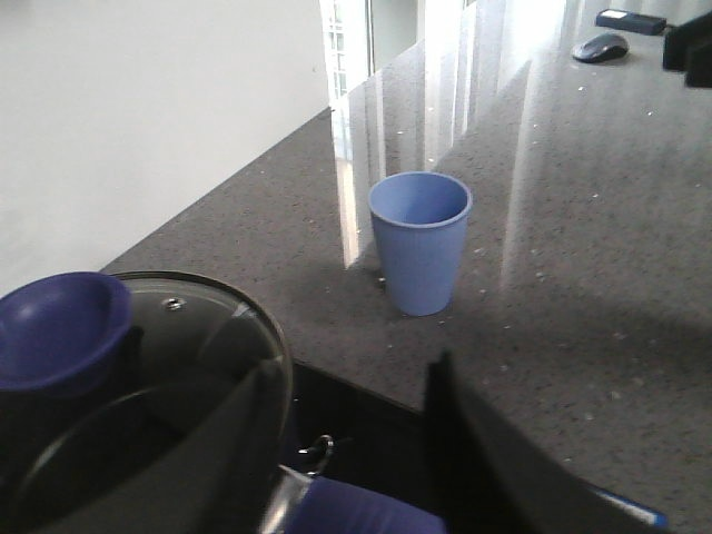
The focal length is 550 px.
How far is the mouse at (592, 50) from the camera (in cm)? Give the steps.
Physical size ≈ 9.7 cm
Edges: (572, 56), (626, 41)
Size in the image = sqrt((626 - 572)^2 + (56 - 41)^2) = 56 px
Depth = focal length * physical size / size in the image = 550 * 9.7 / 56 = 95.3 cm
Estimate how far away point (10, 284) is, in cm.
46.7
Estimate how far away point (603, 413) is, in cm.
39.8
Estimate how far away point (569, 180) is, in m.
0.66
